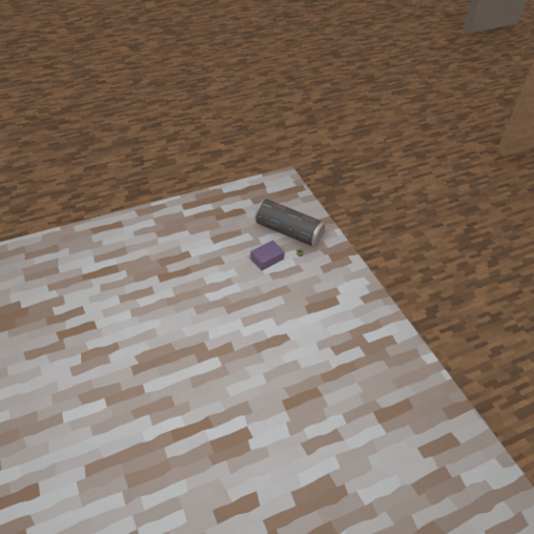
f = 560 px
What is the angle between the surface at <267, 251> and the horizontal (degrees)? about 0 deg
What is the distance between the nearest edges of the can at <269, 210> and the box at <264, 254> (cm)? about 3.0 centimetres
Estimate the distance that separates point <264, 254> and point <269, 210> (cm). about 9.7 centimetres
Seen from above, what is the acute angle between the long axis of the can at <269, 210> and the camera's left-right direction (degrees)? about 30 deg
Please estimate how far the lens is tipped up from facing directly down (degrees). about 42 deg
